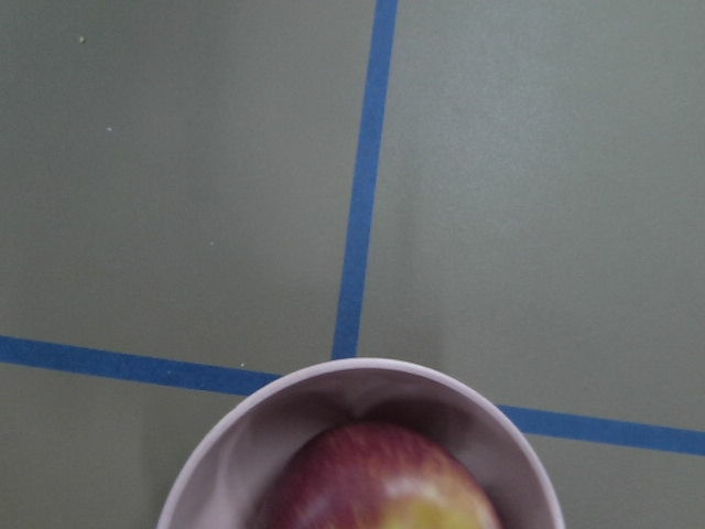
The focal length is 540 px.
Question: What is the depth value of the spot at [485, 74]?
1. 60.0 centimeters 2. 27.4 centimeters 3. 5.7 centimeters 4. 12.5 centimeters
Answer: 2. 27.4 centimeters

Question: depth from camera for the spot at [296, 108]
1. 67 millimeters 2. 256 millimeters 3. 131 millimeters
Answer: 2. 256 millimeters

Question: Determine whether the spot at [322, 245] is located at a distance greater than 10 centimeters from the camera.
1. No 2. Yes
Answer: 2. Yes

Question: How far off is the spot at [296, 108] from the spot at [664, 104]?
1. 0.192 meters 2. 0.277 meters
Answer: 1. 0.192 meters

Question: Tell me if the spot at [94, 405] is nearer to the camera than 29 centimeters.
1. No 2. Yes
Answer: 2. Yes

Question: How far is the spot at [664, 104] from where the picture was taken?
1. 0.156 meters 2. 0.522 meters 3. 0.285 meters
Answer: 3. 0.285 meters

